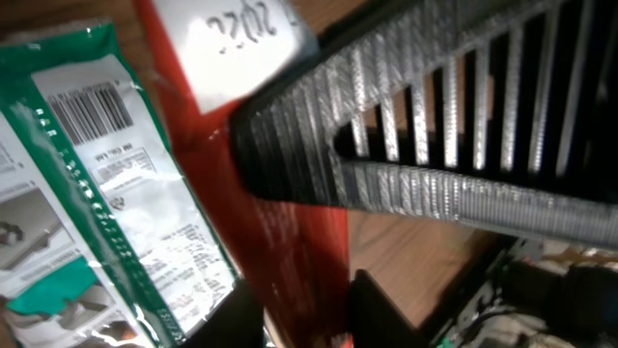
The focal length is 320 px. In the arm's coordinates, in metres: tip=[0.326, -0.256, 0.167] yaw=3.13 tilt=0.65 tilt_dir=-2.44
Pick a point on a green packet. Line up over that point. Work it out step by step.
Green packet: pixel (119, 275)
Spot straight below the gripper: (308, 285)
Gap right in the image ≈ -0.056 m
Gap up in the image ≈ -0.041 m (measured in the arm's xy plane; from this camera angle, the point appears above the landing spot)
Image right, in the arm's axes = (cos(yaw), sin(yaw)) = (cos(3.13), sin(3.13)) = (-1.000, 0.012)
Image up, in the arm's axes = (-sin(yaw), cos(yaw)) = (-0.012, -1.000)
Move = gap right × image right + gap up × image up = -0.056 × (-1.000, 0.012) + (-0.041) × (-0.012, -1.000) = (0.056, 0.040) m
Target = tip + move = (0.326, -0.256) + (0.056, 0.040) = (0.382, -0.216) m
Distance to move = √(0.056² + 0.040²) = 0.069 m
Lined up before the move (within 0.02 m)? 0.069 ≥ 0.02, so no
